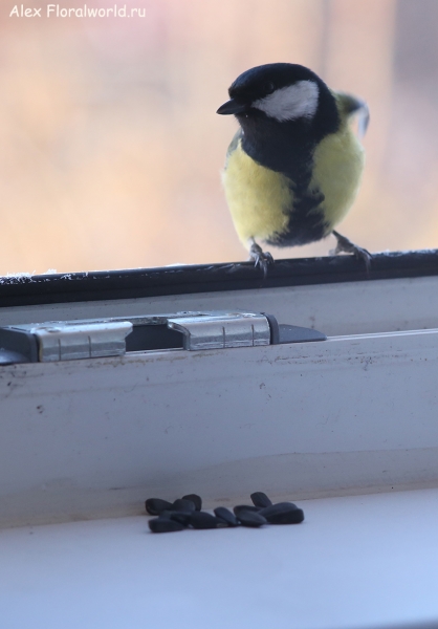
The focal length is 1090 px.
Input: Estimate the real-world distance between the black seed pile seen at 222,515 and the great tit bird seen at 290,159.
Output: Straight-line distance, the black seed pile seen at 222,515 to the great tit bird seen at 290,159: 0.153 m.
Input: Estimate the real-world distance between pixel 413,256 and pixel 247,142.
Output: Straight-line distance, pixel 413,256 to pixel 247,142: 0.078 m.
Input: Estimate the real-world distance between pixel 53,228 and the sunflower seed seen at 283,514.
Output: Straight-line distance, pixel 53,228 to the sunflower seed seen at 283,514: 0.130 m.
